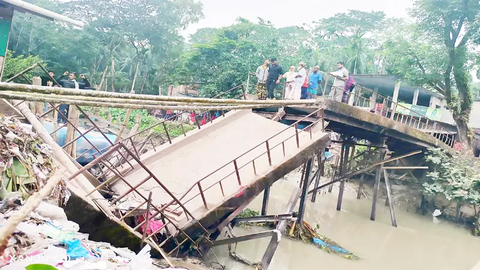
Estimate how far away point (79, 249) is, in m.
2.73
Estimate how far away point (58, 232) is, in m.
2.76
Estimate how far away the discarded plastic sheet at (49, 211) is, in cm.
302.1
